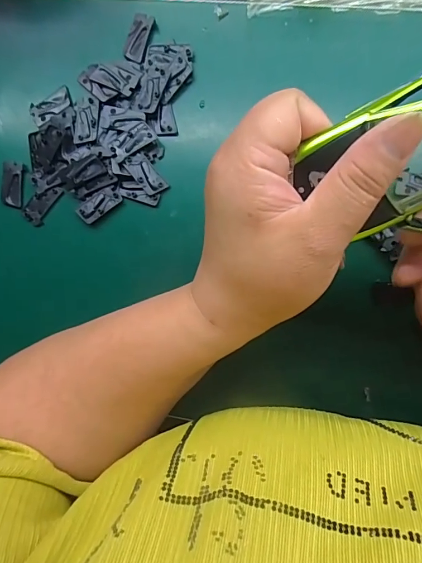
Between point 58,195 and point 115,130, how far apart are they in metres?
0.07

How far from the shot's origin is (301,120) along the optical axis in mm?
173

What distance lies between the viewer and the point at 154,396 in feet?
0.72

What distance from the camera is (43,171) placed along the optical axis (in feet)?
0.99

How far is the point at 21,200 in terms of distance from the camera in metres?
0.31

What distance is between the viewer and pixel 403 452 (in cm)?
19.7

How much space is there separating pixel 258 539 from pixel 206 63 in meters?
0.29

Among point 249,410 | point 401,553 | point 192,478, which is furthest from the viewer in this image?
point 249,410

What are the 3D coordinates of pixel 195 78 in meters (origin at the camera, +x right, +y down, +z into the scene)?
(-0.011, -0.147, 0.291)

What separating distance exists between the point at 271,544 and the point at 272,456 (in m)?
0.04

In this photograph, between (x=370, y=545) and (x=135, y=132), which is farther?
(x=135, y=132)

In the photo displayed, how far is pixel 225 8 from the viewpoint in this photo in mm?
287

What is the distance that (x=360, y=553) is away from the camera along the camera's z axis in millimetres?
158

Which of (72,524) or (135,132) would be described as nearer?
(72,524)

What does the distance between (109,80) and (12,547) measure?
287 mm

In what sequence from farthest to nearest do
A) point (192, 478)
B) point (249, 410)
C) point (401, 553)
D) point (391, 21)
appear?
point (391, 21), point (249, 410), point (192, 478), point (401, 553)

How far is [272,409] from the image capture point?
0.736ft

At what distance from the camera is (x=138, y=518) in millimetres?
164

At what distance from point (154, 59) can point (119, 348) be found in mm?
207

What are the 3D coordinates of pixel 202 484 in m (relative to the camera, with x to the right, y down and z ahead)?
(-0.004, 0.091, 0.180)

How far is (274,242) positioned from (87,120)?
0.20 meters

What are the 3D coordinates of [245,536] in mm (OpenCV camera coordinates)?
(13, 100, 158)

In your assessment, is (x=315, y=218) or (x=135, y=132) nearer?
(x=315, y=218)
